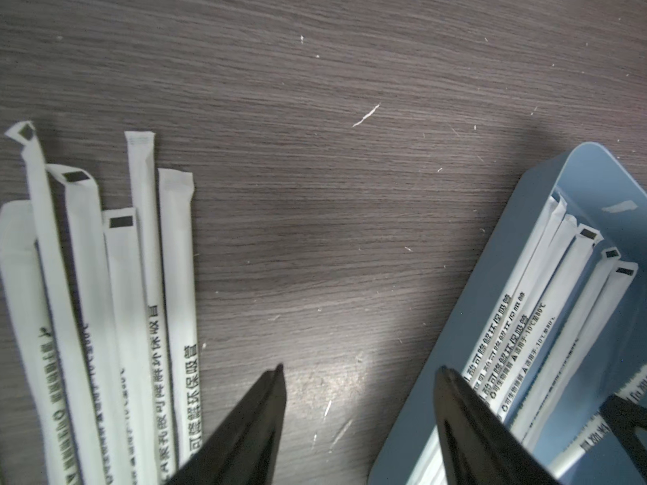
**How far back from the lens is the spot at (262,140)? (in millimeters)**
The camera is 159 millimeters from the spot at (262,140).

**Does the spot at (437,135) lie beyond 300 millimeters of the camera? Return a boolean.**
false

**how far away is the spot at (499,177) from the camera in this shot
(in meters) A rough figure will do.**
Looks like 0.19 meters.

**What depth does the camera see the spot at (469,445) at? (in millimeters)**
Depth: 60 millimeters.

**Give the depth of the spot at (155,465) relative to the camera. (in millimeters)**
About 152 millimeters from the camera.

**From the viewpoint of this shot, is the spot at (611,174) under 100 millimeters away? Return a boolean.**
false

